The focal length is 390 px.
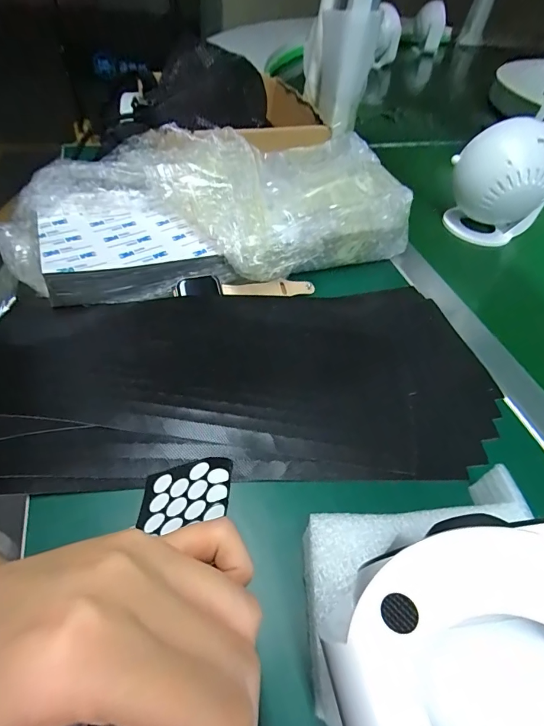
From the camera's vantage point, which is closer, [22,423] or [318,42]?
[22,423]

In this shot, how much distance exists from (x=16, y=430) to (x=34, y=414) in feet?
0.046

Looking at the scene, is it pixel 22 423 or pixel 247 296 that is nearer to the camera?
pixel 22 423

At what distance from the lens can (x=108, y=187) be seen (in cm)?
38.2

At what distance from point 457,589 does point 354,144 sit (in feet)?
1.487

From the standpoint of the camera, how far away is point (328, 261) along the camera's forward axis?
15.54 inches

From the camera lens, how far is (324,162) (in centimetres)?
42.8

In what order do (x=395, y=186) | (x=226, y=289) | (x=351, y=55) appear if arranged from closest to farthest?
(x=226, y=289), (x=395, y=186), (x=351, y=55)

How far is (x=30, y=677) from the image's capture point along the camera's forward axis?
76mm

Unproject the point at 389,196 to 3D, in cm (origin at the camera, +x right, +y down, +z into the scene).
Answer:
(11.3, -16.1, 37.7)

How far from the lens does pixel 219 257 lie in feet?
1.140

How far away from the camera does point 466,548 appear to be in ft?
0.342

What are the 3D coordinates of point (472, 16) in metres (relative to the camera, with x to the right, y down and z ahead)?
(0.760, -1.318, 1.492)

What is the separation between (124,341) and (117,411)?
6.1 cm

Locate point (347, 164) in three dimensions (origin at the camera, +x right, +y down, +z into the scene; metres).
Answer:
(0.080, -0.213, 0.418)

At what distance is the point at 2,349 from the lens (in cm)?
29.5

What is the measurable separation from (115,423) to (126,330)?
80 mm

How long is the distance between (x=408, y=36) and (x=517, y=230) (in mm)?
1389

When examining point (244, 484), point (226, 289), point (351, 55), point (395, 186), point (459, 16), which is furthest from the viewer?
point (459, 16)

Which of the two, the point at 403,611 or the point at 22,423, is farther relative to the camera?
the point at 22,423

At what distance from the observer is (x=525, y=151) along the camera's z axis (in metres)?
0.409

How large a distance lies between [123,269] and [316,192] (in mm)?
210

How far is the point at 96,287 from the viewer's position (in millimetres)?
327
